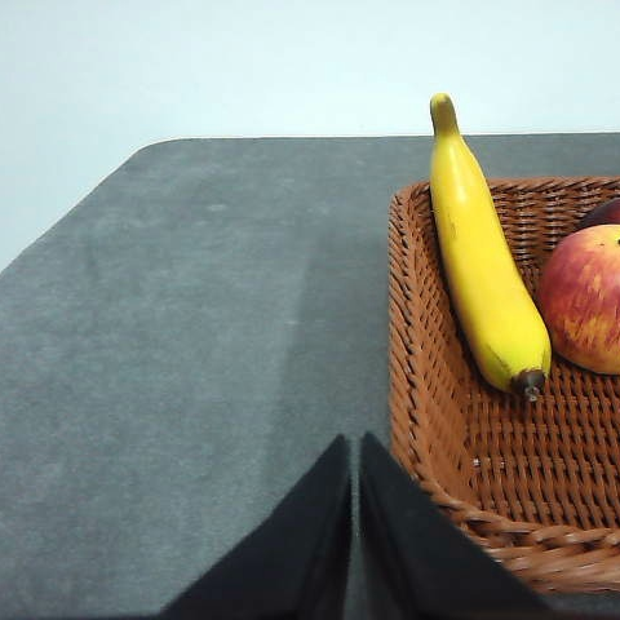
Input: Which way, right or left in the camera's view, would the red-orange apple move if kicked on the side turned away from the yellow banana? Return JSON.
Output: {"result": "left"}
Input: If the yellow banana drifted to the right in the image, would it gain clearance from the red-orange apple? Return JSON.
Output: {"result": "no"}
